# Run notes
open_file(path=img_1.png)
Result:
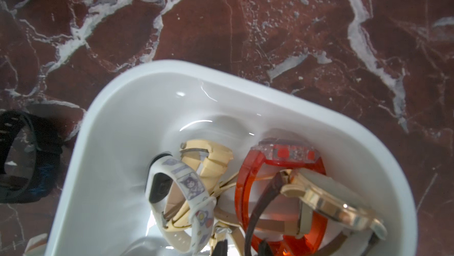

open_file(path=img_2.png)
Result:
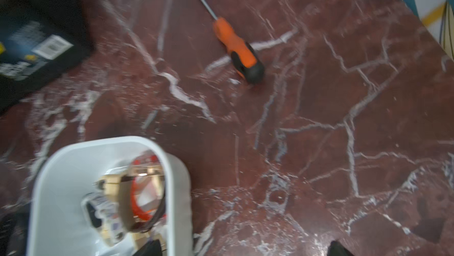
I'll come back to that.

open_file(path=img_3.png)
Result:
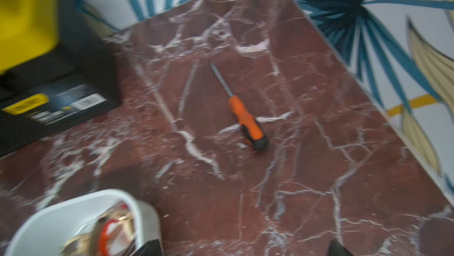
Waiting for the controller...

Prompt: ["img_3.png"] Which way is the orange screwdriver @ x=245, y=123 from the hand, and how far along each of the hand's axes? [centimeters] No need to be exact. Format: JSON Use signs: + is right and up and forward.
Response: {"right_cm": 1, "up_cm": 1, "forward_cm": 19}

